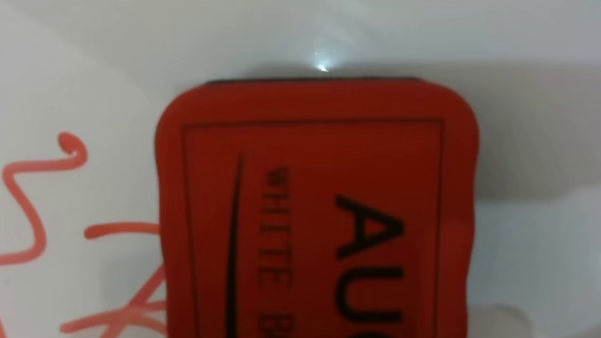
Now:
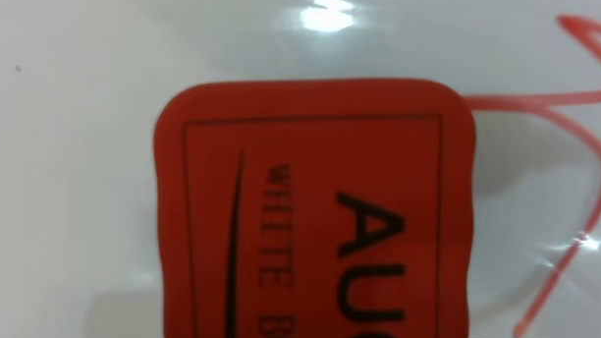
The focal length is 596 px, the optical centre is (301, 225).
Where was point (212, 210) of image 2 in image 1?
moved
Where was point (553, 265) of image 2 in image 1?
out of view
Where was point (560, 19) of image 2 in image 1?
out of view
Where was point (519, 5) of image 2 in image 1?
out of view
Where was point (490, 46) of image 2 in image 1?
out of view
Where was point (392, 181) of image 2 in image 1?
moved
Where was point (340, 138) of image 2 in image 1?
moved
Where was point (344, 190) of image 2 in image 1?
moved
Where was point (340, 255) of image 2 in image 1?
moved
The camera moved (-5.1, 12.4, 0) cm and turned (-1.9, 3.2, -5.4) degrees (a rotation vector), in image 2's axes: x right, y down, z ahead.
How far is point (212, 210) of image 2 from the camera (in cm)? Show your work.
Same point in image 1: it moved, so can't triangulate
Estimated depth ≈ 10.5 cm
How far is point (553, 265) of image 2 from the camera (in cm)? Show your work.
Same point in image 1: out of view, so can't triangulate
Estimated depth ≈ 19.3 cm
